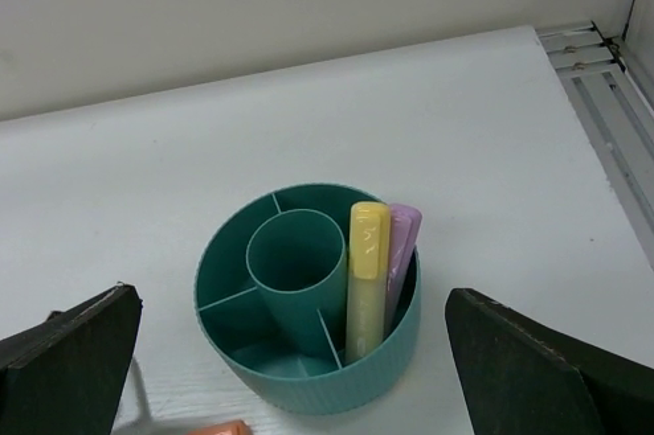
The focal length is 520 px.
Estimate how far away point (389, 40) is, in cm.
60.2
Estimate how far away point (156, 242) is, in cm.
50.4
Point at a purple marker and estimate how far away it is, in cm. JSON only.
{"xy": [403, 241], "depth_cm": 31.2}
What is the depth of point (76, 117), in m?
0.66
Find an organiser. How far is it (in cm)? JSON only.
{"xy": [291, 307], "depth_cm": 31.1}
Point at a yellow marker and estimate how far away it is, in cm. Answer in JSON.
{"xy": [367, 274], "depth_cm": 30.6}
